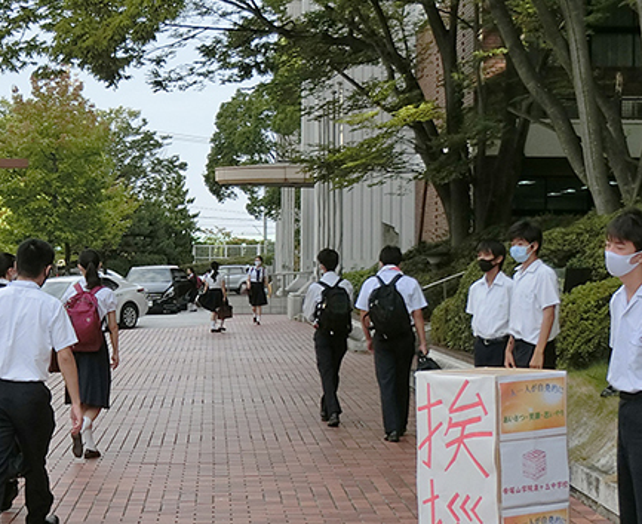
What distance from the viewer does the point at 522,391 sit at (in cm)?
574

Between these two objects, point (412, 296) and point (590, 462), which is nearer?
point (590, 462)

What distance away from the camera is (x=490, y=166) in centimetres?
2493

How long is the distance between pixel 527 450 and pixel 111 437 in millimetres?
7436

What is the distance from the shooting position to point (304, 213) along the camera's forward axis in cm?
5106

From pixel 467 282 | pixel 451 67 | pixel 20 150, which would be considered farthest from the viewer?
pixel 20 150

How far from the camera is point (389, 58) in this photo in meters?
23.0

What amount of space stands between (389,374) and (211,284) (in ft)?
61.1

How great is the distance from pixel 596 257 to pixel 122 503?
6.64m

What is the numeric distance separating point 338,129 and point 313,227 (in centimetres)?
698

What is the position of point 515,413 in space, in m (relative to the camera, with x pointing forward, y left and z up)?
(5.69, -0.86, -0.67)

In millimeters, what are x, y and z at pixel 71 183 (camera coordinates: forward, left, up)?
(50636, 9869, 3114)

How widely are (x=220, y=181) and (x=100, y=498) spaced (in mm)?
33179

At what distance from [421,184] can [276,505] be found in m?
23.2

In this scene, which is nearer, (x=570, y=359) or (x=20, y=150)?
(x=570, y=359)

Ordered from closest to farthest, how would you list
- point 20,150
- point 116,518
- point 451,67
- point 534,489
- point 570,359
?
point 534,489
point 116,518
point 570,359
point 451,67
point 20,150

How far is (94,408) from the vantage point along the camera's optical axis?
11217 mm

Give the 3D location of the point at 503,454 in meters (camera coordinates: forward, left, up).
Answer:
(5.62, -0.80, -0.85)

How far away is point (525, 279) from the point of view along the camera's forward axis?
8.71 m

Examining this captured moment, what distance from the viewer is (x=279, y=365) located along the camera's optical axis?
20216mm

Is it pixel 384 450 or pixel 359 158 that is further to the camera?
pixel 359 158

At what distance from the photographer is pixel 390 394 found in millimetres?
11923

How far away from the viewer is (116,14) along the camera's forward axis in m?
16.8
